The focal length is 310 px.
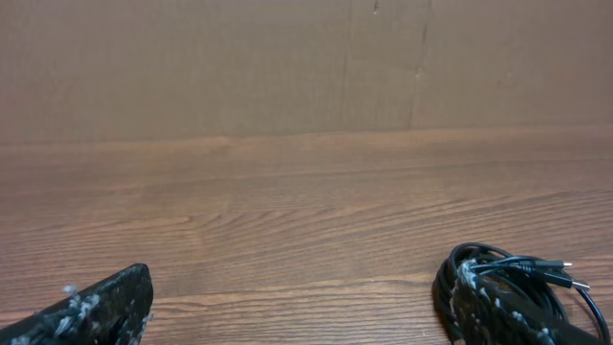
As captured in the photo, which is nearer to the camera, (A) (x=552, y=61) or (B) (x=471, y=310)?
(B) (x=471, y=310)

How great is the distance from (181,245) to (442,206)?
33.1 centimetres

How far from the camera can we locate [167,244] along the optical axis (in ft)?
1.144

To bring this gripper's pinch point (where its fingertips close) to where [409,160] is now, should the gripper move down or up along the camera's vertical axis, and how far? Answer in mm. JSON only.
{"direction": "up", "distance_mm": 55}

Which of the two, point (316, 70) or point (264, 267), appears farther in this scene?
point (316, 70)

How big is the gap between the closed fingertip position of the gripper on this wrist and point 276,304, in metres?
0.208

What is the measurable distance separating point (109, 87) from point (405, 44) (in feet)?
1.770

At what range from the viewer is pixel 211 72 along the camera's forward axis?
0.555 metres

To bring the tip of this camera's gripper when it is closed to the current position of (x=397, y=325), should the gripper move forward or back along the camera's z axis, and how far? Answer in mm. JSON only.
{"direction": "forward", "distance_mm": 171}

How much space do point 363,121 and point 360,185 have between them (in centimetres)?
22.0

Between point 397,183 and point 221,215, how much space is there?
0.257 m

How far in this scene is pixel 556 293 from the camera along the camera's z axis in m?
0.295

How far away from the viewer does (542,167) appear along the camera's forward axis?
1.685 ft

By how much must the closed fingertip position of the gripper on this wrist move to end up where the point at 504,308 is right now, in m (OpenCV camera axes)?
(0.048, -0.002, -0.022)

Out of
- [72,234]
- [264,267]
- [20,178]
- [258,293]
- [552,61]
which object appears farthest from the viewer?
[552,61]

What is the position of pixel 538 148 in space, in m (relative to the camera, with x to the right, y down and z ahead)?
(0.433, -0.047, 0.577)

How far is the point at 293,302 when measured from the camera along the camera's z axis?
0.285 meters

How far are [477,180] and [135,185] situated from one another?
513mm

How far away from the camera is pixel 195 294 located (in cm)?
29.1

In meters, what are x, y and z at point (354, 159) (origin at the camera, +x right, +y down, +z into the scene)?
(0.081, -0.023, 0.532)

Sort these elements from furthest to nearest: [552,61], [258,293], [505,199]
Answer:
[552,61], [505,199], [258,293]

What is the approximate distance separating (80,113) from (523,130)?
875 millimetres

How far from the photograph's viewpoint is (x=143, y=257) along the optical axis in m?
0.331

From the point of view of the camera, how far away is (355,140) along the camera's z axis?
23.66 inches

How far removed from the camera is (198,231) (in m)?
0.369

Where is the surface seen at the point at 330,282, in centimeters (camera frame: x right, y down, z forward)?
(2.3, 10.7, 30.5)

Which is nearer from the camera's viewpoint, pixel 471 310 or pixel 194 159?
pixel 471 310
